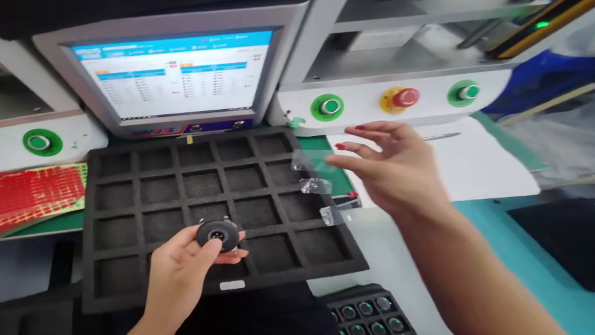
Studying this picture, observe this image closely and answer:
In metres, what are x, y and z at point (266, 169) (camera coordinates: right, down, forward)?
(-0.048, 0.005, 0.334)

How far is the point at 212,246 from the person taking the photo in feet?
0.56

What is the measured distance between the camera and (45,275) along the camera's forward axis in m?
0.39

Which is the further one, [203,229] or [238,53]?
[238,53]

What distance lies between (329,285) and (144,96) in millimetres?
1020

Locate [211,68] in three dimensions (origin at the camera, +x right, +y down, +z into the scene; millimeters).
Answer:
(-106, -168, 259)

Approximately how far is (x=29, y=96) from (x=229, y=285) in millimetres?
475

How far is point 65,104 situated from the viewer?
0.673 ft

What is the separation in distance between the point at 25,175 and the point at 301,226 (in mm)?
441

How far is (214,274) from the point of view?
24.3cm

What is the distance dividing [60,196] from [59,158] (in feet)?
0.28

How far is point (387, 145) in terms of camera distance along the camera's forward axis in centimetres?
29.8

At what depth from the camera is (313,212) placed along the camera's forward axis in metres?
0.35

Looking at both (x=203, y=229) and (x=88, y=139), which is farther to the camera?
(x=88, y=139)

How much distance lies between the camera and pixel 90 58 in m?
0.17

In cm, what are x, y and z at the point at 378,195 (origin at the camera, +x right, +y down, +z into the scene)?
(7.1, 3.8, 24.9)

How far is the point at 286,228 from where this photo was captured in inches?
11.41

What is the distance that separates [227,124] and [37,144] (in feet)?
1.04

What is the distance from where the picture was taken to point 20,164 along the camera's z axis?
182 millimetres

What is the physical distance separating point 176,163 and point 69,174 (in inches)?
7.24
